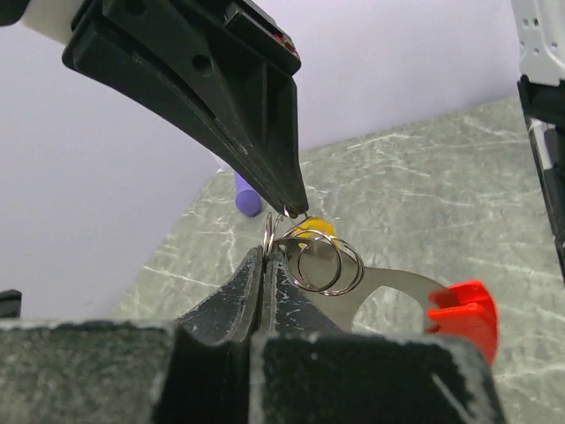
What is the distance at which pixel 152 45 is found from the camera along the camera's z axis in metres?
0.161

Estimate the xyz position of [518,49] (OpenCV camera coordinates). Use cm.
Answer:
(40.3, -27.6, 64.2)

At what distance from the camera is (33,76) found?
0.660 meters

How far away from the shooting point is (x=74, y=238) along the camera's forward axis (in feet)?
2.256

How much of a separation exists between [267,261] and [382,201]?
49.5 cm

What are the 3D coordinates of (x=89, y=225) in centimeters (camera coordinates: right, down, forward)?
(-36.2, 2.6, 71.4)

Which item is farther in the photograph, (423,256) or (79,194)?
(79,194)

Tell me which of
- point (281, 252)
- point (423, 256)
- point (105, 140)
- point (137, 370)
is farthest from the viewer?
point (105, 140)

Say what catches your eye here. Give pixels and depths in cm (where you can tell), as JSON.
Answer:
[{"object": "keyring", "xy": [337, 275]}, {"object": "red fob", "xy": [463, 314], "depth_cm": 14.5}]

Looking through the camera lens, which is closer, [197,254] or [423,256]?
[423,256]

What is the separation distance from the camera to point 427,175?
1.946 ft

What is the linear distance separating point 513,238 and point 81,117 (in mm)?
743

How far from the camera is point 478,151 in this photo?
58.3cm

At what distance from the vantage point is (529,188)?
18.88 inches

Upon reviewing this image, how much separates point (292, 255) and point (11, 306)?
0.420m

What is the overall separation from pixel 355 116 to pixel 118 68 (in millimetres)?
700

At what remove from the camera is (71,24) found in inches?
6.64

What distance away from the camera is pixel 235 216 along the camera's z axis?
2.562 feet
